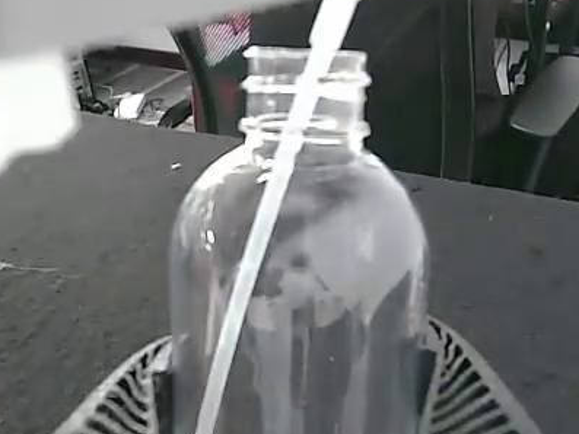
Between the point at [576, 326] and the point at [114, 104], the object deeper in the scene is the point at [114, 104].
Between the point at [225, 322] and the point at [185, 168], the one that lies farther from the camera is the point at [185, 168].
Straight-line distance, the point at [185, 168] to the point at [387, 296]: 16.8 inches.
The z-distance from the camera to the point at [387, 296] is 4.2 inches.
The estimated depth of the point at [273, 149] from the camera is 4.1 inches.
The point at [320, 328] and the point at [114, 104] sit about 79.8 inches from each other.
